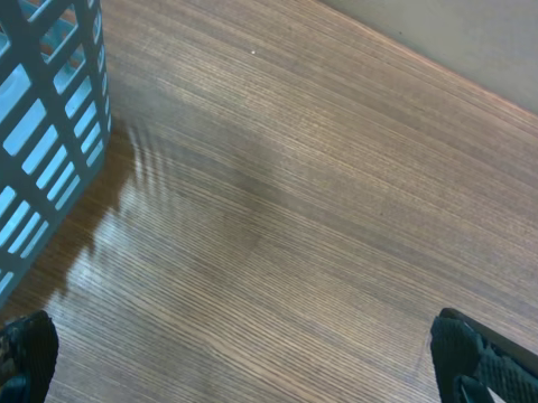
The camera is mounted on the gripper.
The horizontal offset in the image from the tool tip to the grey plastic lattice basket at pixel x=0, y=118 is 9.9 centimeters to the left.
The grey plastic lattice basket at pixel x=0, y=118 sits 14.5 centimeters from the camera.
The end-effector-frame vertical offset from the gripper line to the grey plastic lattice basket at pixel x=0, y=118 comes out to 3.9 centimeters up.
